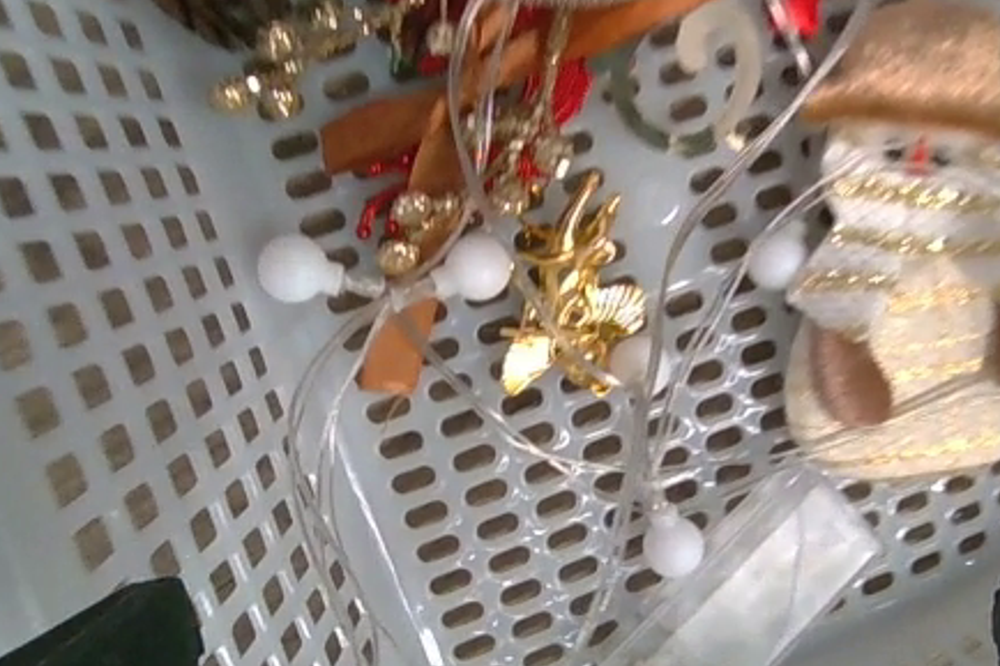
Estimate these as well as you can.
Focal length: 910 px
Prompt: Taking x to grow rightward, would the offset dx = x_object - x_centre for the snowman ornament be positive or negative?
(A) negative
(B) positive
Response: B

Prompt: Turned a quarter turn counterclockwise, would the snowman ornament sit above the small white bead at (293, 273) in the picture?
(A) no
(B) yes
Response: B

Prompt: Does moving the small white bead at (293, 273) to the image centre require increasing its x-coordinate?
(A) no
(B) yes
Response: B

Prompt: Would a small pan to the left move the white basket at (28, 194) closer to the edge of the picture?
(A) no
(B) yes
Response: A

